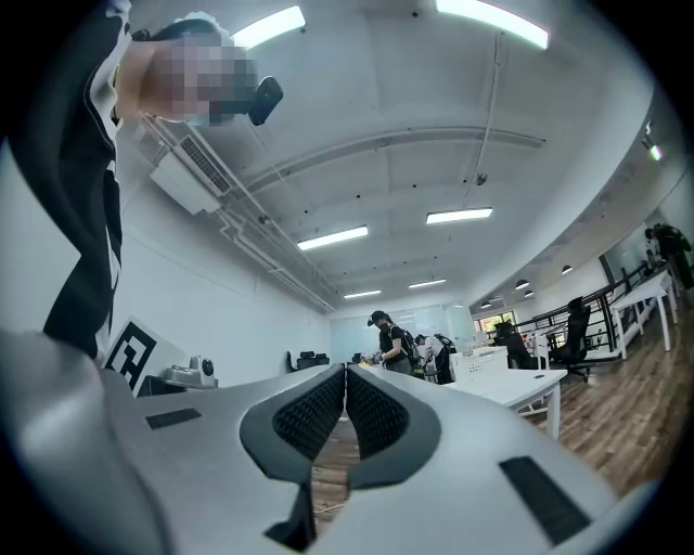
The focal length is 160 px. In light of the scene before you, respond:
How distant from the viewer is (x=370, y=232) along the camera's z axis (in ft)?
12.775

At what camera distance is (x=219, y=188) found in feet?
5.120

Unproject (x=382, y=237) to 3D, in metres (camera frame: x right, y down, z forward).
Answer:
(0.896, -1.131, 4.115)

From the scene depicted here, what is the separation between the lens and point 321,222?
344.1cm

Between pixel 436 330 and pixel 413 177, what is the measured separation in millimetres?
5224

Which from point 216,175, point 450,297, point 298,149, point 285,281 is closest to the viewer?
point 216,175

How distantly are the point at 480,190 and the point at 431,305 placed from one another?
4358mm

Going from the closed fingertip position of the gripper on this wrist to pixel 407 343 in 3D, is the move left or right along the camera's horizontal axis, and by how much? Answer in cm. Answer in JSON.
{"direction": "right", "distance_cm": 76.5}

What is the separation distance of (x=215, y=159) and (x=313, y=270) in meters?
4.046

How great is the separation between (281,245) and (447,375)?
15.531 feet

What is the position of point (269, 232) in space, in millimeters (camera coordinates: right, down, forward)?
(-1592, -989, 3038)

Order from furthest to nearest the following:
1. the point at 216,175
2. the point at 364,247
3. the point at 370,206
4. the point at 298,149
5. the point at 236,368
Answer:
1. the point at 364,247
2. the point at 370,206
3. the point at 236,368
4. the point at 298,149
5. the point at 216,175

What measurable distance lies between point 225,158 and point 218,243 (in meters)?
1.389

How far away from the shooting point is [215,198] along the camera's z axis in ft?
5.386

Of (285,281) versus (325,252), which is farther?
(325,252)

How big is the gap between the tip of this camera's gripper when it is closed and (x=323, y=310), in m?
6.528

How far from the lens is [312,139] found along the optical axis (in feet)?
5.321

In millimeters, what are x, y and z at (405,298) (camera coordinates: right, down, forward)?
(2243, 688, 6169)

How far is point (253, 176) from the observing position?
6.396ft

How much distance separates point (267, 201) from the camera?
8.736ft

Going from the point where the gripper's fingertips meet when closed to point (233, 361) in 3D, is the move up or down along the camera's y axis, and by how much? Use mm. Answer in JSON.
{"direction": "down", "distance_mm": 1309}

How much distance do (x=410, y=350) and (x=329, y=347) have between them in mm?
4868

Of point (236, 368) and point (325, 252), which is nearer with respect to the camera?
point (236, 368)

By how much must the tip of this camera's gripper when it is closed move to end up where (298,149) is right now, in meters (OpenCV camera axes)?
(-0.629, -1.766, 1.608)

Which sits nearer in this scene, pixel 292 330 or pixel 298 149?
pixel 298 149

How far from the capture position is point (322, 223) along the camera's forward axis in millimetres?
3479

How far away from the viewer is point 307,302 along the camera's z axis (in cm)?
528.2
